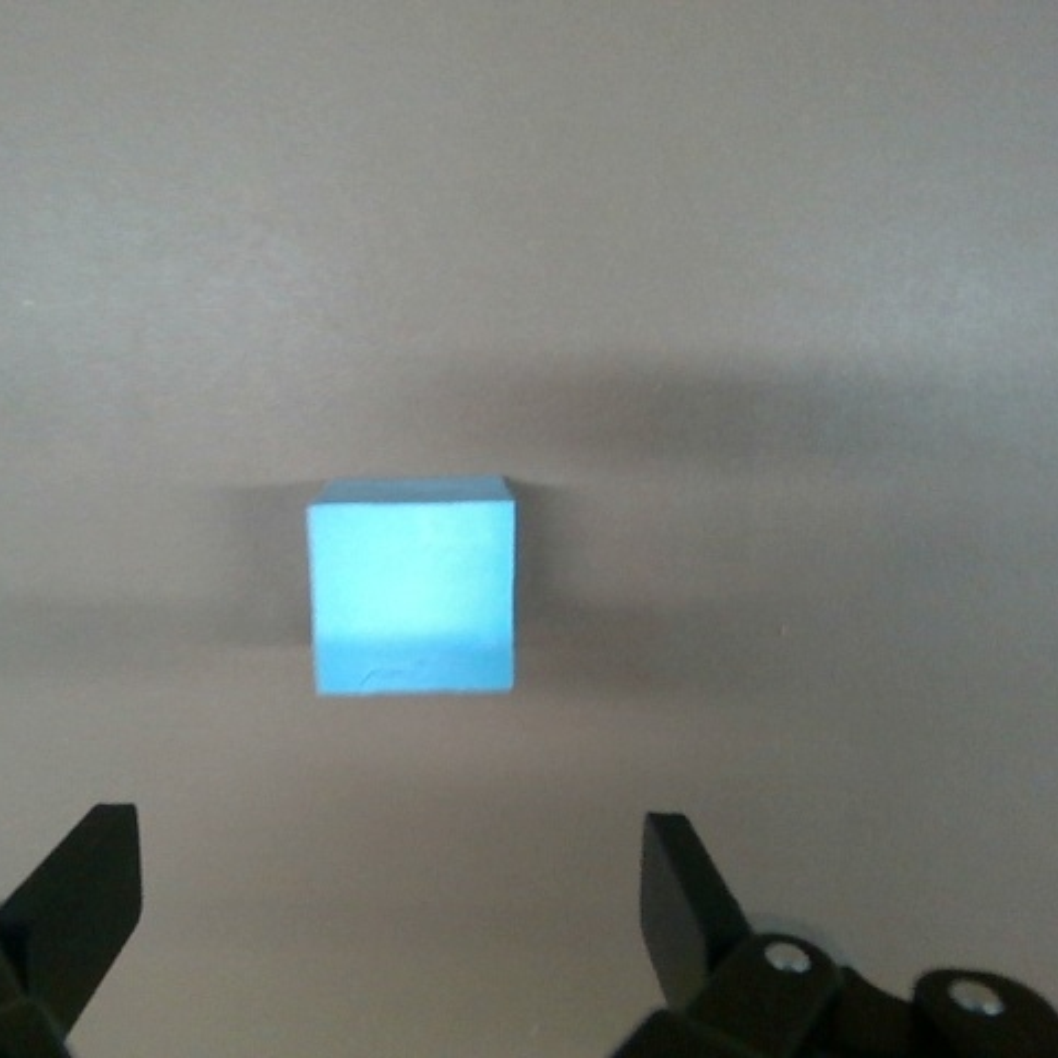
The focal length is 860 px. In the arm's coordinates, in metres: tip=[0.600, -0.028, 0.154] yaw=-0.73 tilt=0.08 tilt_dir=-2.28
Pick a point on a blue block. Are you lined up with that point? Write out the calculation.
Blue block: at (411, 552)
Going straight down, the gripper lands at: (411, 687)
Error right in the image: about 0.002 m
Error up in the image: about 0.042 m
Image right, in the arm's axes = (cos(yaw), sin(yaw)) = (cos(-0.73), sin(-0.73)) = (0.745, -0.667)
Image up, in the arm's axes = (-sin(yaw), cos(yaw)) = (0.667, 0.745)
Move = error right * image right + error up * image up = 0.002 * (0.745, -0.667) + 0.042 * (0.667, 0.745) = (0.030, 0.030) m
Goal = tip + move = (0.600, -0.028) + (0.030, 0.030) = (0.630, 0.002) m
Length of the move = sqrt(0.030^2 + 0.030^2) = 0.042 m
Lined up (within 0.02 m)? 0.042 >= 0.02, so no
